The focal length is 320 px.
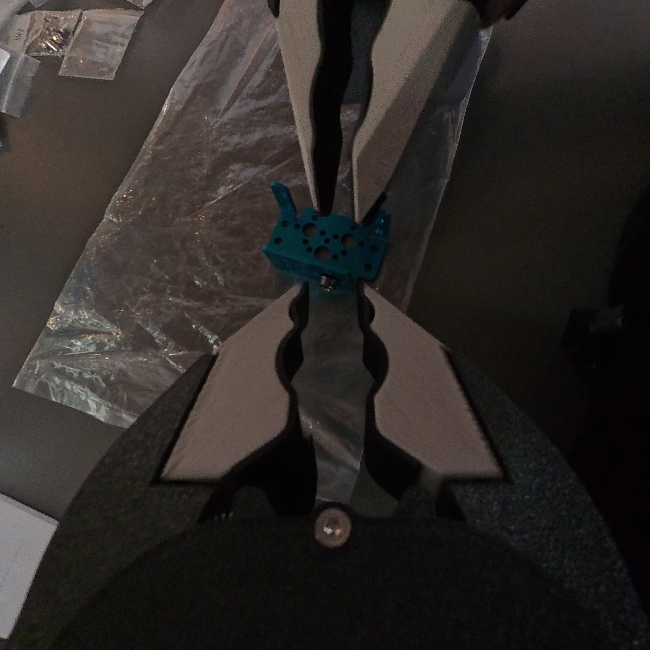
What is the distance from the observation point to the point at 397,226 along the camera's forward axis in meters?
0.164

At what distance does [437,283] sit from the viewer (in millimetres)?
155

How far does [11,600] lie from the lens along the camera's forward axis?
5.81 inches

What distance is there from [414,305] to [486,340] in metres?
0.037

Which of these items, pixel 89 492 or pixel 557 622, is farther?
pixel 89 492

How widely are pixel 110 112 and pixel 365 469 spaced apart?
25.4cm

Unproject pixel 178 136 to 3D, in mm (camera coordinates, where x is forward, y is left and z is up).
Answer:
(193, 86, 113)

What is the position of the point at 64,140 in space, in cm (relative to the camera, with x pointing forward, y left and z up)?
(20.3, 15.9, 11.4)

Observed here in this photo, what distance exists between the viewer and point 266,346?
0.098m

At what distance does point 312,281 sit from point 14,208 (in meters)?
0.184

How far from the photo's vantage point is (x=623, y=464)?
0.118 m

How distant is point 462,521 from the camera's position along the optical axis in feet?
0.189

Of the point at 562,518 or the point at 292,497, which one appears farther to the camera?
the point at 292,497

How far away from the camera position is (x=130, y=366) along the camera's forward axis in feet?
0.542

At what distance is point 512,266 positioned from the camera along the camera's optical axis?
0.499 feet

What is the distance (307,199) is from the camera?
0.567ft

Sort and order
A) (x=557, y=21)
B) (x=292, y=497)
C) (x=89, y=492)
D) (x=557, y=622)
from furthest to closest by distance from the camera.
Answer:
(x=557, y=21)
(x=292, y=497)
(x=89, y=492)
(x=557, y=622)

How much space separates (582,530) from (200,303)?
163 mm

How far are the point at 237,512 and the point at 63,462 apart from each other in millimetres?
149

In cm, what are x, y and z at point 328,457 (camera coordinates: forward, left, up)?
(14.4, -0.2, -5.8)

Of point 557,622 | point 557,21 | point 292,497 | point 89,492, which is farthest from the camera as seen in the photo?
point 557,21

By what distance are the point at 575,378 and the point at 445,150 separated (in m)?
0.130
